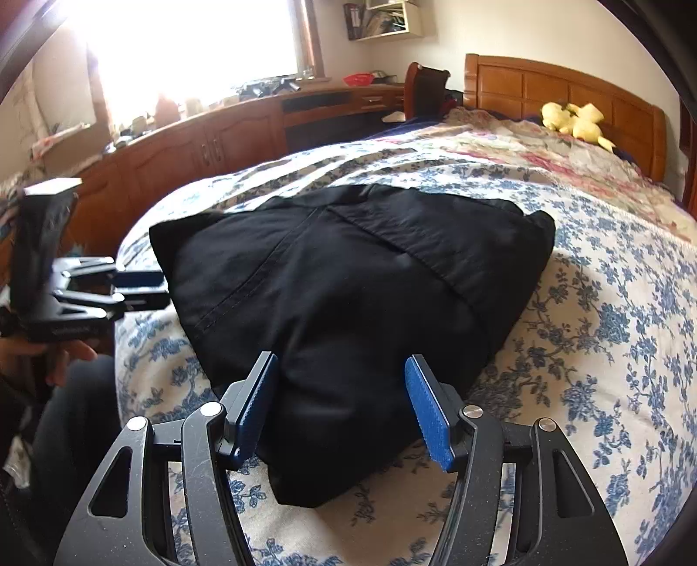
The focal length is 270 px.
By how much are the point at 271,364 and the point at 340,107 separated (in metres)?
1.598

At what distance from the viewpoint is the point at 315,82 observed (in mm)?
1453

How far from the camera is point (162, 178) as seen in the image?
32.32 inches

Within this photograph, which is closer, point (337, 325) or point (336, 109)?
point (337, 325)

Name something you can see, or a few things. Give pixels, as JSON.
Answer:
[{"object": "wall shelf", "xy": [387, 19]}]

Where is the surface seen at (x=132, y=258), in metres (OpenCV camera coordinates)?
(-0.383, -0.056, 0.379)

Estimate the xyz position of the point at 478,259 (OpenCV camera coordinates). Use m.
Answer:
(0.091, -0.020, 0.162)

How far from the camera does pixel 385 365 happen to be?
12.5cm

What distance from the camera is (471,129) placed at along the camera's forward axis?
0.993 metres

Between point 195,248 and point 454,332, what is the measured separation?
7.51 inches

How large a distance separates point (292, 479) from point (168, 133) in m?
1.159

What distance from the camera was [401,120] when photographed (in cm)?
136.7

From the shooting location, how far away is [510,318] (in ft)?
0.526

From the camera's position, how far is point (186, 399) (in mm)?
156

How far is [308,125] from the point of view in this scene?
1.228 meters

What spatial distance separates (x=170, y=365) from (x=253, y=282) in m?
0.108

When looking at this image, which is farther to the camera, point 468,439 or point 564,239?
point 564,239

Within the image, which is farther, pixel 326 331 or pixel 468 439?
pixel 326 331
